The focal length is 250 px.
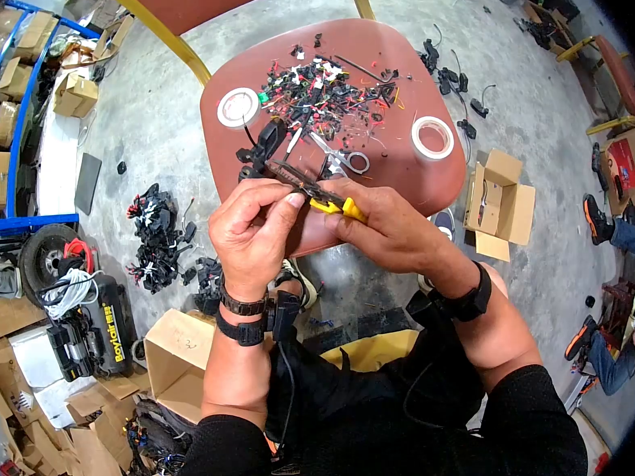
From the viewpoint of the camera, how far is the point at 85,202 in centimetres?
95.6

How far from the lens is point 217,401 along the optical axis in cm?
27.0

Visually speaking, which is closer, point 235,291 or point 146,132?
point 235,291

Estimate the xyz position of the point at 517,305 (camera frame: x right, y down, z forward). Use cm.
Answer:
(79.6, 25.7, 71.7)

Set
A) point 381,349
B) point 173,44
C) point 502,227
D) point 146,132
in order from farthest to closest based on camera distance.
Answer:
point 146,132
point 502,227
point 381,349
point 173,44

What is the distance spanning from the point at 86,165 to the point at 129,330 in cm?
99.4

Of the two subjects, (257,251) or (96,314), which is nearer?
(257,251)

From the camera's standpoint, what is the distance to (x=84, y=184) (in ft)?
3.11

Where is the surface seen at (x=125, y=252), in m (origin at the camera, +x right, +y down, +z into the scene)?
(-0.925, 0.070, 0.944)

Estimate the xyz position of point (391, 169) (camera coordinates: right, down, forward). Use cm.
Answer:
(10.1, -9.3, 32.0)

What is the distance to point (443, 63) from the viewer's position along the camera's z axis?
674mm

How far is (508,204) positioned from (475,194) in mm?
202

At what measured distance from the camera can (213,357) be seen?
0.926 feet

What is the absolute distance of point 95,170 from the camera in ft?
3.02

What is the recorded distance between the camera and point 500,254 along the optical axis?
0.60m

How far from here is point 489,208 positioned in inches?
28.01

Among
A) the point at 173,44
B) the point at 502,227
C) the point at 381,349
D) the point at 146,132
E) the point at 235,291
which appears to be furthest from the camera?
the point at 146,132

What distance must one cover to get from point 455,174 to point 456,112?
60.4cm

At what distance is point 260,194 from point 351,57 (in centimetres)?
28.9

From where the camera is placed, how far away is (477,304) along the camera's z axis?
215 millimetres

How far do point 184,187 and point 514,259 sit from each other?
1.31 meters

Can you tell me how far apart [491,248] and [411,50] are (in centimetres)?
56.8

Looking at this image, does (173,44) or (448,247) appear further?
(173,44)
